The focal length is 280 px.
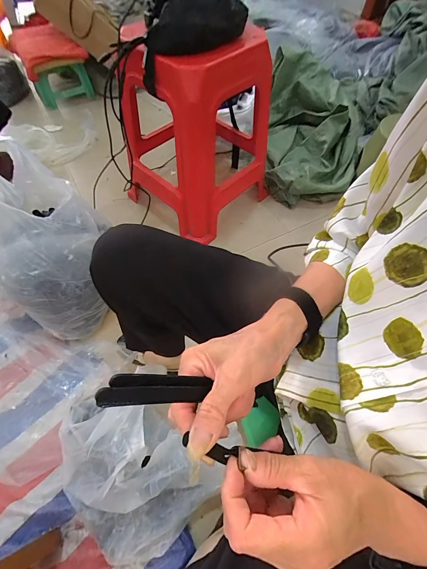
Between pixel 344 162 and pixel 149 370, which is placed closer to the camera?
pixel 149 370

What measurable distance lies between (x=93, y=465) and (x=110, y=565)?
0.181 metres

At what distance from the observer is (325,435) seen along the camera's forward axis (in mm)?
269

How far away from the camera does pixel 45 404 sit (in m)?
0.673

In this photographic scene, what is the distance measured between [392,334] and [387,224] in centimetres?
9.5

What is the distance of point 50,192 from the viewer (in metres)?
0.685

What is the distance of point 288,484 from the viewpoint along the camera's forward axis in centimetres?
19.4

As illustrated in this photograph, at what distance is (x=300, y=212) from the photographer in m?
1.050

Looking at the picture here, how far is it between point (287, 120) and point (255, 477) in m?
1.330

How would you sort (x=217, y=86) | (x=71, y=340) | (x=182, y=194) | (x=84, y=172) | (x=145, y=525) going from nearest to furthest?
1. (x=145, y=525)
2. (x=217, y=86)
3. (x=71, y=340)
4. (x=182, y=194)
5. (x=84, y=172)

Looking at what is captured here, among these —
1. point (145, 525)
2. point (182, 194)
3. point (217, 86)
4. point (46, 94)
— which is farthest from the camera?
point (46, 94)

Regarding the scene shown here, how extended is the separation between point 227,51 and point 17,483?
1.029m

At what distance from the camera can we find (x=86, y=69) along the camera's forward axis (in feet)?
4.272

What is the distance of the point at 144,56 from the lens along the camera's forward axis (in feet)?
1.979

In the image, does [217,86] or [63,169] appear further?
[63,169]

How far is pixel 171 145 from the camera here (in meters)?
1.097

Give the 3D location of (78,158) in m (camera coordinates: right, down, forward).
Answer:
(-0.557, -0.521, 1.152)

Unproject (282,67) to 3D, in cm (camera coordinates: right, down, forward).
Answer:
(28.4, -89.7, 115.8)

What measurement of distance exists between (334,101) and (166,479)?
4.554ft

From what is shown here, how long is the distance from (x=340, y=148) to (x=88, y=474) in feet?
4.281

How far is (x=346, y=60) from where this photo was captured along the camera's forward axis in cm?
134.9

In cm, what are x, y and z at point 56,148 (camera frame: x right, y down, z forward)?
(-65.3, -56.6, 116.1)

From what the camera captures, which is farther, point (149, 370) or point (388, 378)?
point (149, 370)
